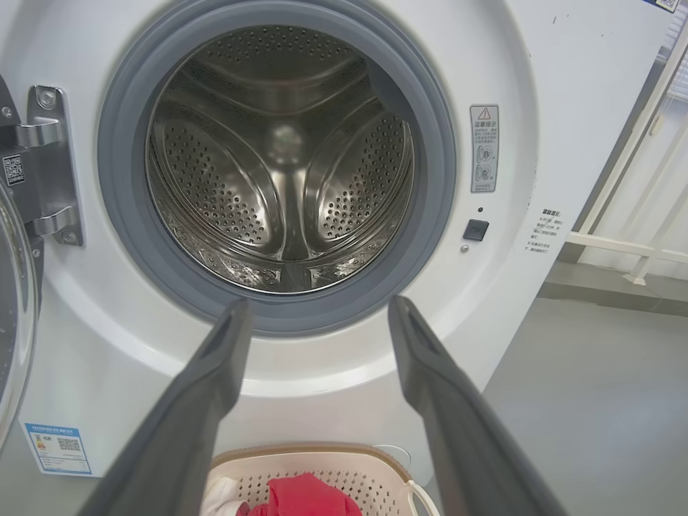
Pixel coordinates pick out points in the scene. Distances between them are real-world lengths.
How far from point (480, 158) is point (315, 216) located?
429 mm

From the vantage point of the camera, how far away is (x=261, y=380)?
0.43m

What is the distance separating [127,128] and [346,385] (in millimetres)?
365

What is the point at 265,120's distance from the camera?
64.0 cm

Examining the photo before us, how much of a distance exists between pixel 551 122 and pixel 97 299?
1.581ft

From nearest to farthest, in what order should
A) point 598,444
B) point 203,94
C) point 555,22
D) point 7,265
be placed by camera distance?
point 7,265 < point 555,22 < point 203,94 < point 598,444

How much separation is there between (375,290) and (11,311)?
0.32 metres

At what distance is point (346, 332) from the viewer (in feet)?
1.39

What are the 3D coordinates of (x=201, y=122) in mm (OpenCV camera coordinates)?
(-259, -246, 632)

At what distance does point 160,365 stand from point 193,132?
1.453 feet

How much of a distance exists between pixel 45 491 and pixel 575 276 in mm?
1830

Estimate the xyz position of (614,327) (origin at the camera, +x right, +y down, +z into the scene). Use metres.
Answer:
(1.023, 0.266, 1.346)

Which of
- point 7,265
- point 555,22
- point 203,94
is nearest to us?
point 7,265

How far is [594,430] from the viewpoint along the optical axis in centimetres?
82.8

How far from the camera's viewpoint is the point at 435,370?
7.6cm

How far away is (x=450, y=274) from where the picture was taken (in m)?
0.41

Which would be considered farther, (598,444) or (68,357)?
(598,444)

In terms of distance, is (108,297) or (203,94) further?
(203,94)

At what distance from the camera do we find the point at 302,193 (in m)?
0.71

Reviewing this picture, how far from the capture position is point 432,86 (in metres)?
0.31

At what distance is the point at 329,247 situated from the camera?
764 millimetres

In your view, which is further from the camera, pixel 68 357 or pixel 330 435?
pixel 330 435

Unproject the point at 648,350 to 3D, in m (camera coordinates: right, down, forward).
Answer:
(1.065, 0.325, 1.237)
